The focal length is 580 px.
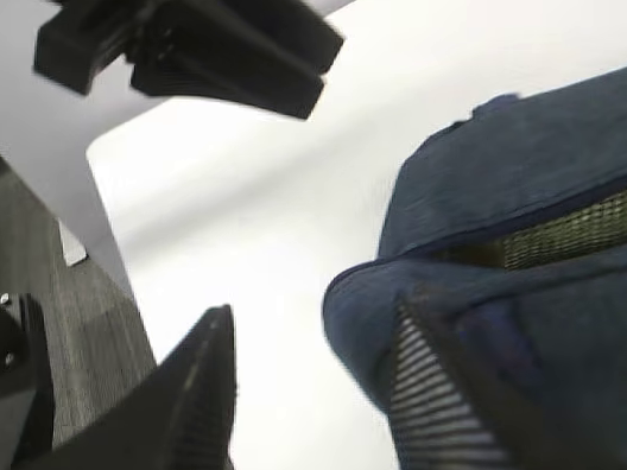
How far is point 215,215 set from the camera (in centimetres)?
54.6

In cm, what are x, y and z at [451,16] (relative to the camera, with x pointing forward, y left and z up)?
(65.9, -15.8, 25.0)

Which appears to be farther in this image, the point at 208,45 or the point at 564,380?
the point at 208,45

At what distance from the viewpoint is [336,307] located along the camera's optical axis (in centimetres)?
19.2

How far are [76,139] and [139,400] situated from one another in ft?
2.20

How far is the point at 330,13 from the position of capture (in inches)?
30.64

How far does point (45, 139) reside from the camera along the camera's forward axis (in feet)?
2.20

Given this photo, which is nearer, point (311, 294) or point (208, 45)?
point (208, 45)

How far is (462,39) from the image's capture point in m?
0.62

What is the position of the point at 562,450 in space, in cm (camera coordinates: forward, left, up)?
(7.1, -3.0, -2.6)

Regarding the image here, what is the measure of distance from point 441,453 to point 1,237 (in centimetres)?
204.7

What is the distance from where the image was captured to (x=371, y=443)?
349 millimetres

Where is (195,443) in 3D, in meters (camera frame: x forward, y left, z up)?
(0.080, 0.016, -0.028)

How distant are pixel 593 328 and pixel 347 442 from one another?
23.5cm

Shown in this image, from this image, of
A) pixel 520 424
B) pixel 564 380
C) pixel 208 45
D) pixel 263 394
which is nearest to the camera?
pixel 520 424

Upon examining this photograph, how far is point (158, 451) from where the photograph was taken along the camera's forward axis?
0.225 feet

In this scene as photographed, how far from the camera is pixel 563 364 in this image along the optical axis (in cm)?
14.9

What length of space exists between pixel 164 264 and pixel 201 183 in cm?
10.7

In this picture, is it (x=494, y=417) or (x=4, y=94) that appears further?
(x=4, y=94)

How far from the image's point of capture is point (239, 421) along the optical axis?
1.271ft

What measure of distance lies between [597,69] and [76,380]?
4.178 feet

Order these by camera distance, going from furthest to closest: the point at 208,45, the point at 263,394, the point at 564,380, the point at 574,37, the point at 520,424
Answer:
the point at 574,37
the point at 263,394
the point at 208,45
the point at 564,380
the point at 520,424

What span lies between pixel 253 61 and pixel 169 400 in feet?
0.59
